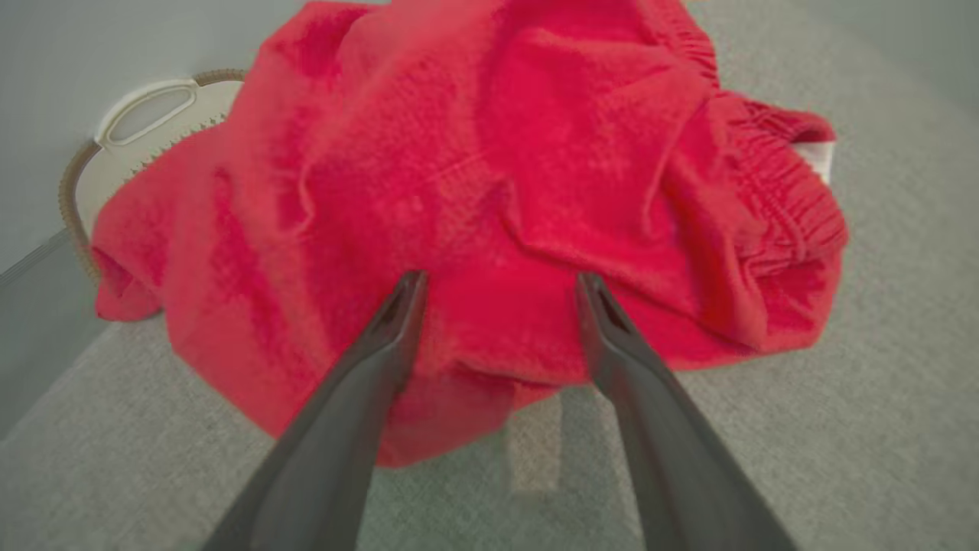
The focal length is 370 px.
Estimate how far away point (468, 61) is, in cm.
10.5
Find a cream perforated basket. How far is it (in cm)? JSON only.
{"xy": [145, 114], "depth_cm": 40.3}
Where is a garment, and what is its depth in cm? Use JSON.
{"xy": [489, 168], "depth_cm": 10.9}
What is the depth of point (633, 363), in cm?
7.4
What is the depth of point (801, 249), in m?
0.10
